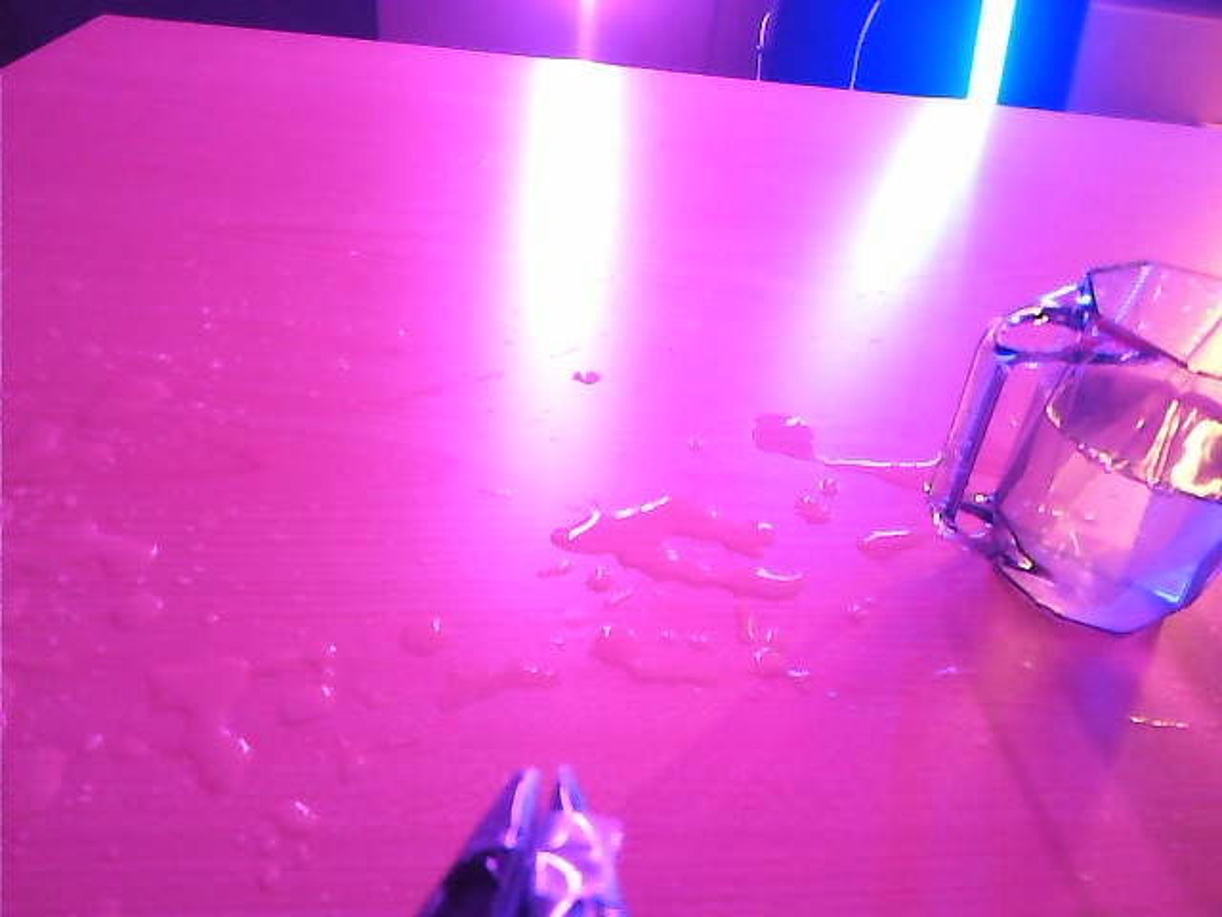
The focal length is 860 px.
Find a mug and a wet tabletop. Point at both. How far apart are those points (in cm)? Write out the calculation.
Mug: at (1108, 470), depth ~ 25.9 cm
Wet tabletop: at (287, 285), depth ~ 42.9 cm
Gap across the image ~ 32.3 cm
Depth gap = 42.9 - 25.9 = 17.0 cm
Straight-line distance = sqrt(gap across the image**2 + depth gap**2) = sqrt(32.3**2 + 17.0**2) = 36.5 cm
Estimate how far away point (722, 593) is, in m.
0.29
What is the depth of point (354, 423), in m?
0.34
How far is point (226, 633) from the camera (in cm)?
25.8
